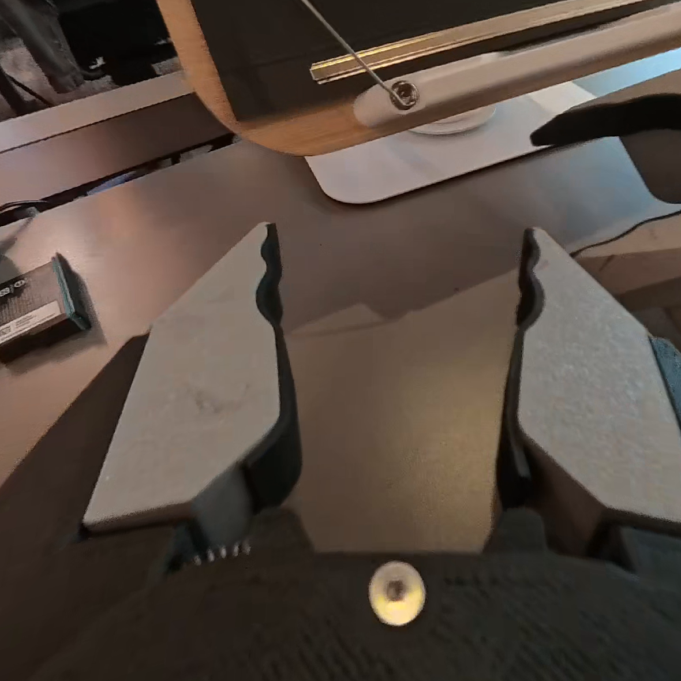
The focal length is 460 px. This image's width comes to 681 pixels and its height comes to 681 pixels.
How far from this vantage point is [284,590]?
0.056 metres

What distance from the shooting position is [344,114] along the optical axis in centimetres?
18.9

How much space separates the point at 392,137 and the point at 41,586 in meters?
0.319

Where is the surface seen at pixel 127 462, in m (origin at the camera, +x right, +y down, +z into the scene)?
(-0.029, 0.016, 0.076)

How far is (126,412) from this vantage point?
83 millimetres

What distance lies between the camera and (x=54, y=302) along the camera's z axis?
0.255 metres

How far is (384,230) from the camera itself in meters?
0.266

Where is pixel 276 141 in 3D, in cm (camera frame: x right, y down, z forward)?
(-2.5, -8.6, 18.9)

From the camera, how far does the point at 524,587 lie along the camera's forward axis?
0.174ft

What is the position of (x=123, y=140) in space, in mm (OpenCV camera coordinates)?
(-170, -165, 378)

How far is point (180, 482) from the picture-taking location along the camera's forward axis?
72 mm

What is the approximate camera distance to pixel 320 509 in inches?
7.20

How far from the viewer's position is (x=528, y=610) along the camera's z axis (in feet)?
0.169
